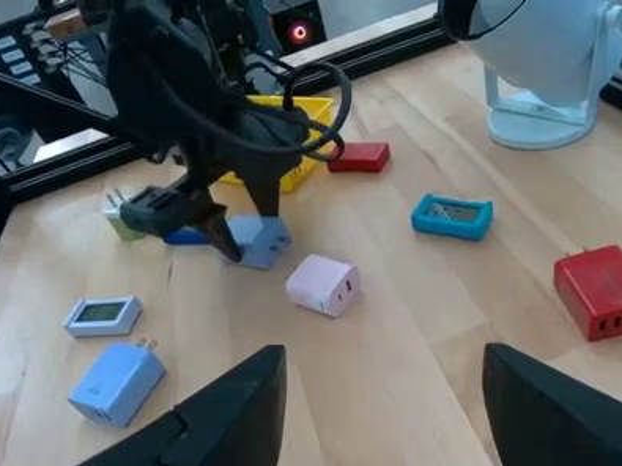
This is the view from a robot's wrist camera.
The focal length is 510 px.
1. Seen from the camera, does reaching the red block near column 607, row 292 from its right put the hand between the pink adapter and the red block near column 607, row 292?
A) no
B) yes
A
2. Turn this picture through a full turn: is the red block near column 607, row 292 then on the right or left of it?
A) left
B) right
B
